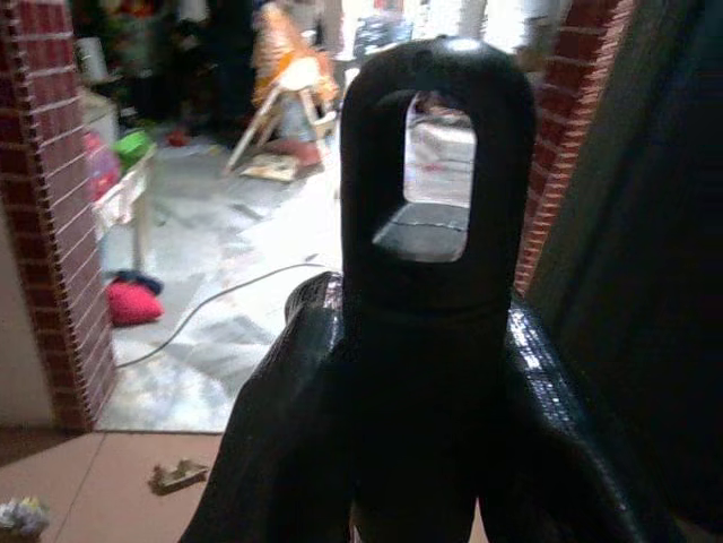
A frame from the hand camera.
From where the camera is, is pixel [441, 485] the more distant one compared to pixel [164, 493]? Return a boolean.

false

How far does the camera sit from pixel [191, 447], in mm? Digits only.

971

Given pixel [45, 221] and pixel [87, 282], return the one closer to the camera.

pixel [45, 221]

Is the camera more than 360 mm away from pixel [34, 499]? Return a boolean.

true

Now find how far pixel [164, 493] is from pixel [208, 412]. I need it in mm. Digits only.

208

